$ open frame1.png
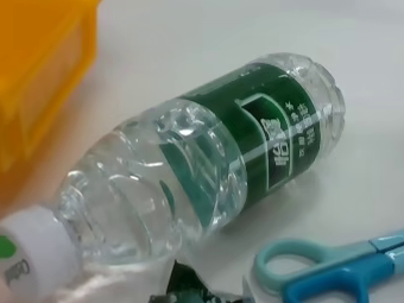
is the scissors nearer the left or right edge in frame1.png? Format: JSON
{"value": "right"}
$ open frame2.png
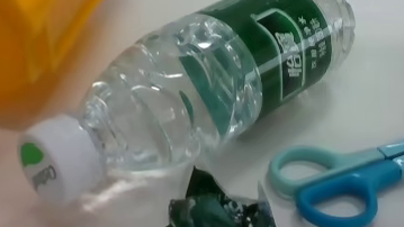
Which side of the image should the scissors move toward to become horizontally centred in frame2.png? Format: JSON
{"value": "left"}
